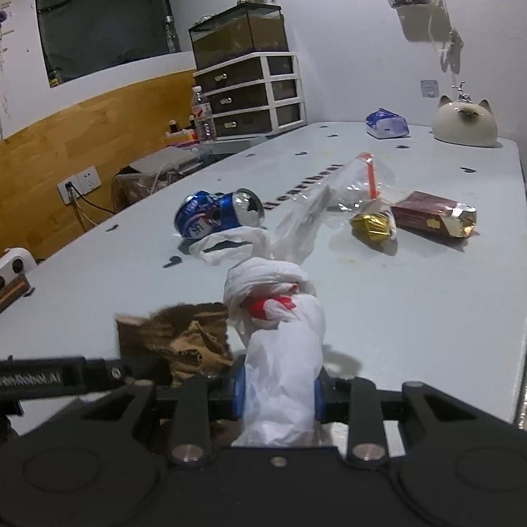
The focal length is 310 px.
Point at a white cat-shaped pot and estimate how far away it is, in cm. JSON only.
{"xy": [464, 122], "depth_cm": 55.3}
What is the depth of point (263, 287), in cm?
14.5
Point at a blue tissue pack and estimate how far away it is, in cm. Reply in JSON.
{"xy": [383, 124], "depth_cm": 66.8}
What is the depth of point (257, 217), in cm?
36.6
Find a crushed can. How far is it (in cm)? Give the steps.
Position in the image: (203, 214)
Edges: (174, 220), (261, 202)
Span in pixels = √((261 - 174)² + (220 - 202)²) = 89 px
Real span ≈ 11.1 cm
Depth = focal length · real span / span in pixels = 310 · 11.1 / 89 = 38.7 cm
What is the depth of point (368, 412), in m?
0.07
